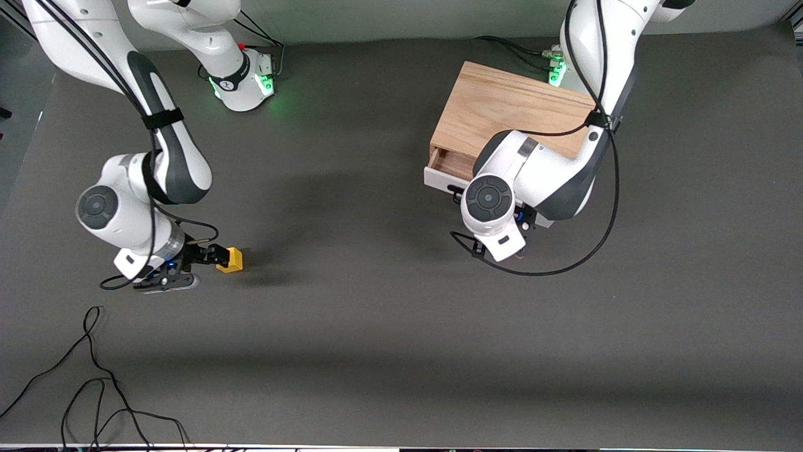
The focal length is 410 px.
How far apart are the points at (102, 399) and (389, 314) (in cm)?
71.4
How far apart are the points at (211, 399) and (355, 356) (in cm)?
35.6
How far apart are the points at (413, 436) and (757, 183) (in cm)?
112.6
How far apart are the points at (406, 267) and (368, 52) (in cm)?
71.6
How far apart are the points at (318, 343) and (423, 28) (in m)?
1.007
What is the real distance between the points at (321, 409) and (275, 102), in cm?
89.9
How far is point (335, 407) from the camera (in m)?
0.965
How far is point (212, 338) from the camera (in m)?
1.023
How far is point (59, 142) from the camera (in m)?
1.262
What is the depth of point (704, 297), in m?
1.012
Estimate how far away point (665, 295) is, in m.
1.018
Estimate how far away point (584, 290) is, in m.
1.031
